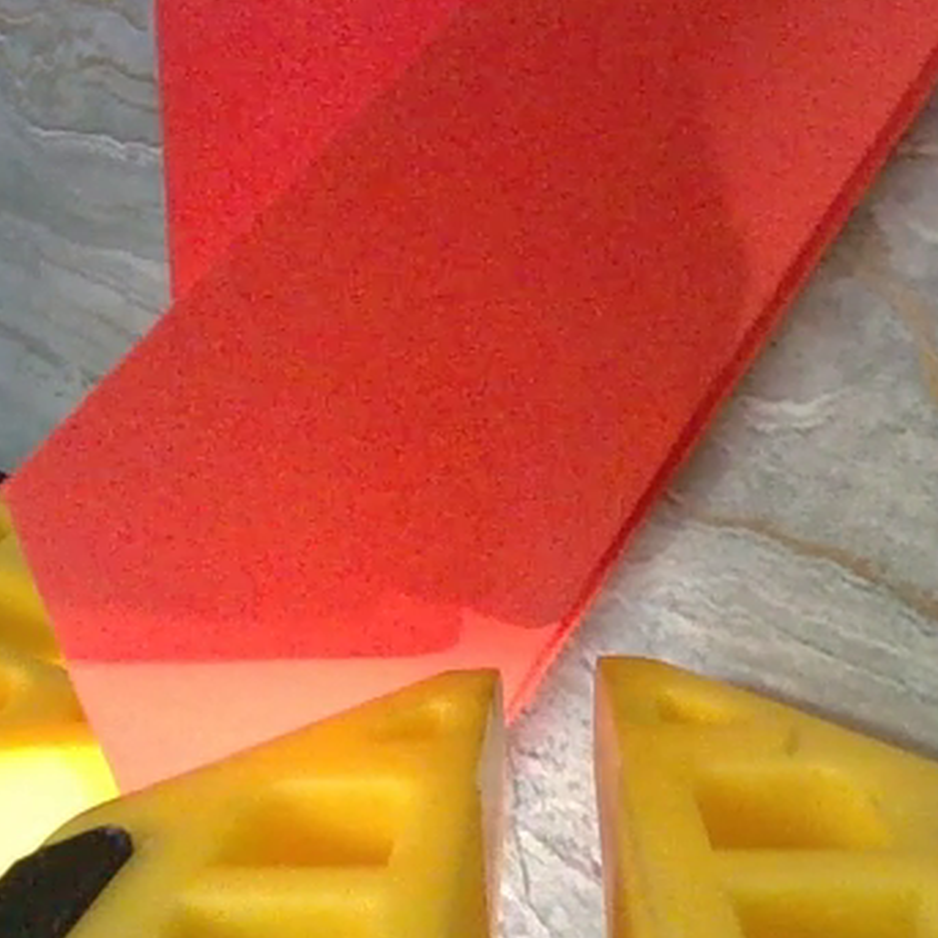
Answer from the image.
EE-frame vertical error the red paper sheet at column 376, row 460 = up: 10 mm
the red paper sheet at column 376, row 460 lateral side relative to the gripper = left
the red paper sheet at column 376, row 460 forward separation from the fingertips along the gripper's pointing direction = 26 mm
